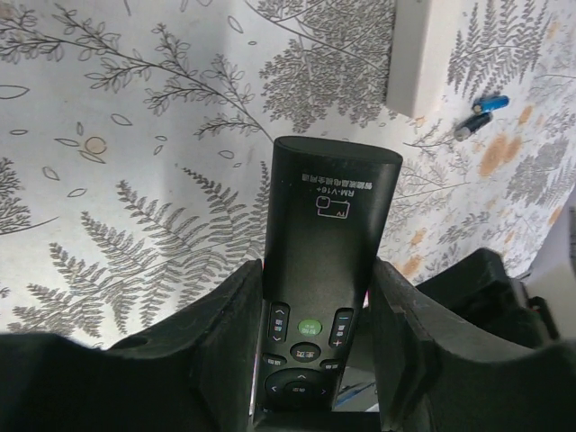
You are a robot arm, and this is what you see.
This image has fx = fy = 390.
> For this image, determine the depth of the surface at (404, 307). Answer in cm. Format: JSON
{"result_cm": 9.2}
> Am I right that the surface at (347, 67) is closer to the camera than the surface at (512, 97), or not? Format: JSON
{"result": true}
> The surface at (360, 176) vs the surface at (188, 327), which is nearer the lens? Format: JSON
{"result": "surface at (188, 327)"}
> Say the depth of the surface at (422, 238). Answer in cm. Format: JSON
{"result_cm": 37.0}
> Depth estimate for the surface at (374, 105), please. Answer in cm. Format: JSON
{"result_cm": 24.3}
